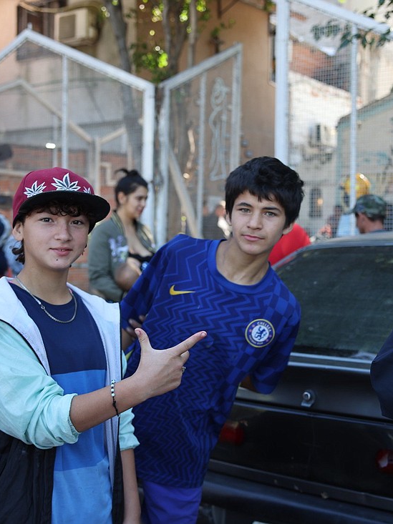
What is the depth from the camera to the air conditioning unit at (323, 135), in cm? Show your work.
Opposite edges: (308, 136), (335, 136)
Actual size across the line of sight ≈ 29.4 cm
Size in the image = 335 - 308 = 27 px
Focal length ≈ 690 px
Depth = focal length × actual size / size in the image = 690 × 29.4 / 27 = 751.3 cm
